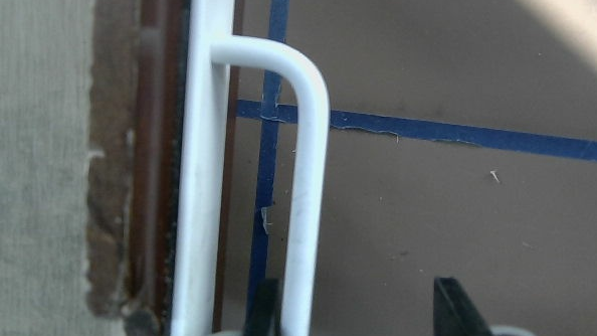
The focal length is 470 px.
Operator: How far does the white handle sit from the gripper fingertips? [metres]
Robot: Estimated at 0.099 meters.
